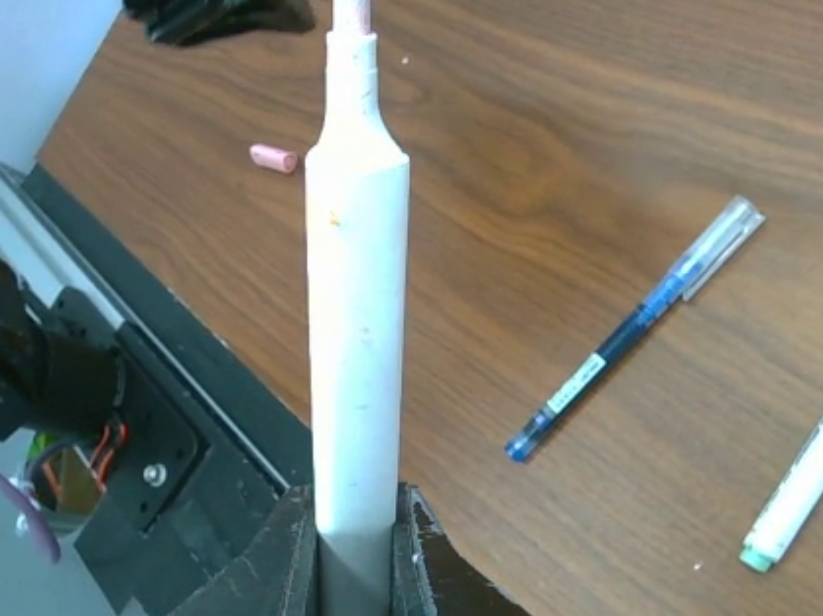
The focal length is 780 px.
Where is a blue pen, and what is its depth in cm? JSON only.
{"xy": [739, 221], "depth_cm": 31.0}
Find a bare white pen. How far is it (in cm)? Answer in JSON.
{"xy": [355, 164], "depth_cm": 9.1}
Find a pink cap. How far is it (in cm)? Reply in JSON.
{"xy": [272, 158], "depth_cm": 46.7}
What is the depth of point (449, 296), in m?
0.39
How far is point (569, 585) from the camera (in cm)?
32.2
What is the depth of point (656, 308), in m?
0.32
